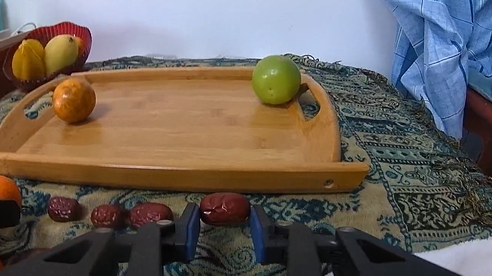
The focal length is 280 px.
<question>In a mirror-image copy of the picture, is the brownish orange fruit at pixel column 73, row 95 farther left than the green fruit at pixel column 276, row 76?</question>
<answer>no</answer>
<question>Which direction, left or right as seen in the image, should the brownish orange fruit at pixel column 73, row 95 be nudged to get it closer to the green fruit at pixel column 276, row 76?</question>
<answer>right</answer>
